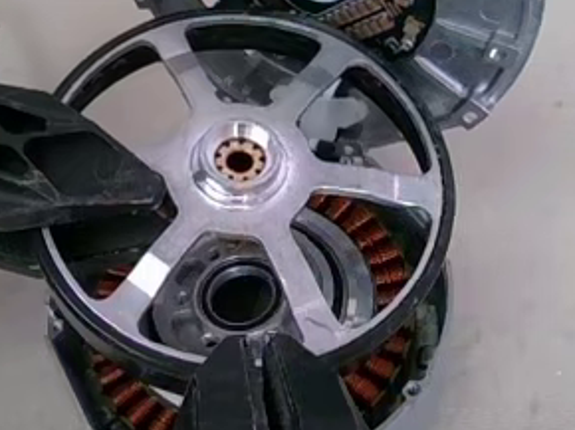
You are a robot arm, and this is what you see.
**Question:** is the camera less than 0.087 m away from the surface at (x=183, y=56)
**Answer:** No

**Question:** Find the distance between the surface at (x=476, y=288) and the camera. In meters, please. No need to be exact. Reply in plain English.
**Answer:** Estimated at 0.20 m.

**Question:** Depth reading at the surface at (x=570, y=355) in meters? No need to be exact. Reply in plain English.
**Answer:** That's 0.18 m.

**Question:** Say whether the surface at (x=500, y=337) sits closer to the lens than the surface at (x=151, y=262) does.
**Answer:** No

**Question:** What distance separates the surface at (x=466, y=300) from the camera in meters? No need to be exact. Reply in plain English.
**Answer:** Somewhere near 0.19 m.

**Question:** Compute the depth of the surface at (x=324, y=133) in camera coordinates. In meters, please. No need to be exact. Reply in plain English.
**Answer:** The surface at (x=324, y=133) sits about 0.17 m away.

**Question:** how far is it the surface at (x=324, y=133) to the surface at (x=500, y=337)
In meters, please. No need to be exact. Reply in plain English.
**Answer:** My estimate is 0.06 m.

